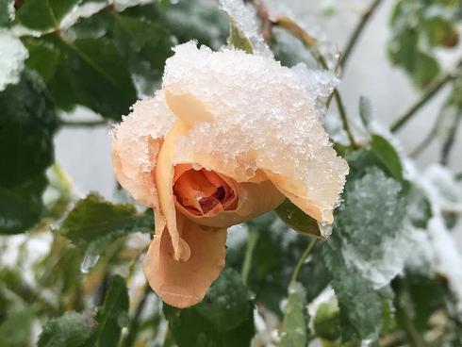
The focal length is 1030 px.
[request] How far away does the peach rose flower sit from the point where this was shot?
(1) 23.8 cm
(2) 11.6 cm
(3) 5.6 cm
(4) 48.8 cm
[reply] (1)
[request] Measure the width of the peach rose flower from the image.
(1) 6.0 cm
(2) 18.3 cm
(3) 31.9 cm
(4) 10.5 cm
[reply] (1)
[request] How wide do my fingers need to spread to hold the snow-covered leaf near (368, 247)?
(1) 4.3 cm
(2) 2.5 cm
[reply] (2)
